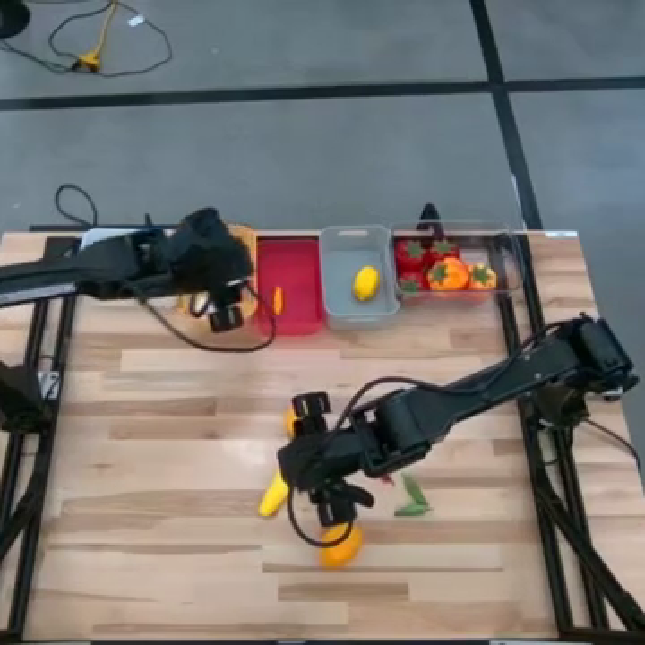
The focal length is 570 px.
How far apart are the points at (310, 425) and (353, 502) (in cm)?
11.8
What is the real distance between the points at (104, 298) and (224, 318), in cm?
18.7
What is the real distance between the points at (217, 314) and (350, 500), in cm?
32.5
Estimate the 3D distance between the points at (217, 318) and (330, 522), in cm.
32.8
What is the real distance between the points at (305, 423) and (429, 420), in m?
0.20
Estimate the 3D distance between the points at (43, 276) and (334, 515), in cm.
47.5
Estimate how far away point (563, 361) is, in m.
0.62
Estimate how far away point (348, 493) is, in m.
0.78
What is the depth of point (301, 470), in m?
0.67
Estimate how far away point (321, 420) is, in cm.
79.8
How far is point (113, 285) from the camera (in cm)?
70.5
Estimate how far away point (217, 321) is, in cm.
85.1
